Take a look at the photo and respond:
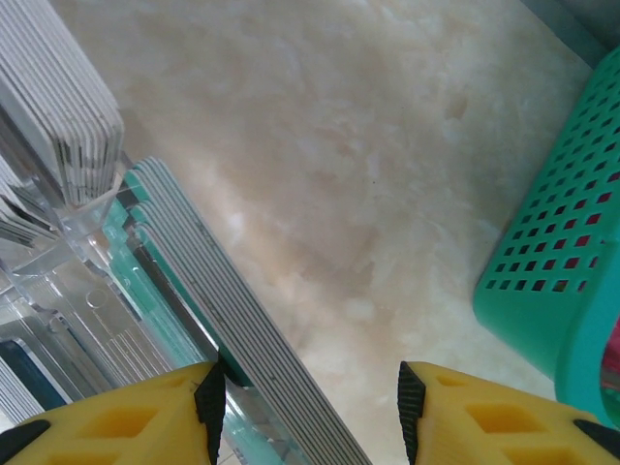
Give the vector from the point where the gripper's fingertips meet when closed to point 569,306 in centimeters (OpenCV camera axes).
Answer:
(9.6, -0.9, 4.7)

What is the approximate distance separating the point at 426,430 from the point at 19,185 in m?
0.102

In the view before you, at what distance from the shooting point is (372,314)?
21.2 cm

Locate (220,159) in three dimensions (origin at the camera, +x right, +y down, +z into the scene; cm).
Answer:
(-4.5, -3.9, 19.1)

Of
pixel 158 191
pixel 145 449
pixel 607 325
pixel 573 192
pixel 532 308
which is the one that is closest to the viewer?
pixel 145 449

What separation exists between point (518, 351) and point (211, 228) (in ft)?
0.517

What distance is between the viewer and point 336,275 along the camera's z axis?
20.6cm

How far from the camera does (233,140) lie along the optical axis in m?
0.193

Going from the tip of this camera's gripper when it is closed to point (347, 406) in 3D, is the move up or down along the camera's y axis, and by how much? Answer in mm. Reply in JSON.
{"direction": "down", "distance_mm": 58}

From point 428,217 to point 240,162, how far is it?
110 millimetres

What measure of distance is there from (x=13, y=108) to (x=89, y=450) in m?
0.061

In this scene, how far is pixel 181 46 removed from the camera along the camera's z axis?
0.612ft

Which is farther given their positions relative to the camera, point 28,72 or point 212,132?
point 212,132

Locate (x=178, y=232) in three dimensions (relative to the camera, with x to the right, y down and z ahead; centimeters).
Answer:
(-2.8, -0.1, 8.1)

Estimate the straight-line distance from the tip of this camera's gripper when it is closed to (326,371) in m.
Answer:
0.119

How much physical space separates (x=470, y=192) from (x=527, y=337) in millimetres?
95

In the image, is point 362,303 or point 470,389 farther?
point 362,303

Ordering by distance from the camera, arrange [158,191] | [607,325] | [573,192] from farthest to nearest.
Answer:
[573,192], [607,325], [158,191]

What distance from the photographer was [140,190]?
0.265 ft

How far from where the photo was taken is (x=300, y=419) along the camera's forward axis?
8.7 cm

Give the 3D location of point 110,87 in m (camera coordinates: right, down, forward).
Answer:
(-0.095, -0.071, 0.179)

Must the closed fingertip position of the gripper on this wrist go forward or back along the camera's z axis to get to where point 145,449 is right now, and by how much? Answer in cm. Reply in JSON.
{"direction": "back", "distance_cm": 3.8}

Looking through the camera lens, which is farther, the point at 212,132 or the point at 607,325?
the point at 212,132

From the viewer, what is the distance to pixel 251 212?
0.641 ft

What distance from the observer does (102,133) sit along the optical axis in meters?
0.074

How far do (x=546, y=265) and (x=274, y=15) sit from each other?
0.595 feet

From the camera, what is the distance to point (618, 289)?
0.118m
